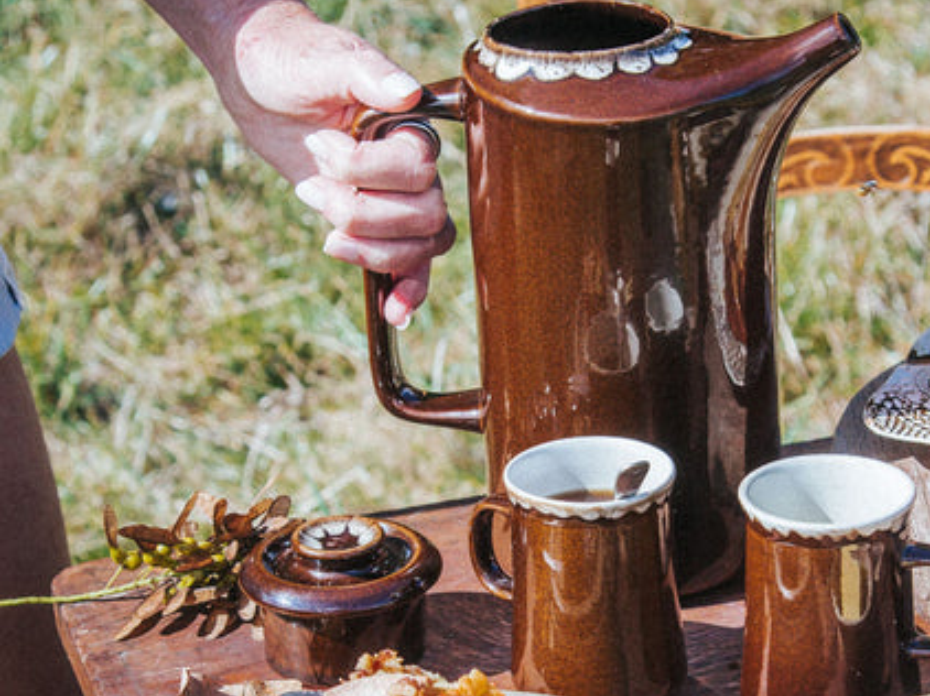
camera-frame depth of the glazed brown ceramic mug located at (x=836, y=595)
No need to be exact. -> 107 cm
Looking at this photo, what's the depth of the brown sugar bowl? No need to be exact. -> 116 cm
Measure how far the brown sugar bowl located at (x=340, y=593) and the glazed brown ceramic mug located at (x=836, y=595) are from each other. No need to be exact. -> 24 cm
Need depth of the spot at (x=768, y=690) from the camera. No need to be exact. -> 111 cm
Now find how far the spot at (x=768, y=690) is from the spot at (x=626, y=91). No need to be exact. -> 28 cm
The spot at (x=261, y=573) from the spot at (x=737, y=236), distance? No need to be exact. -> 28 cm
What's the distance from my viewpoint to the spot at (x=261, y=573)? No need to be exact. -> 118 cm
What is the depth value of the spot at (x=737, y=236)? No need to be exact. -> 119 cm
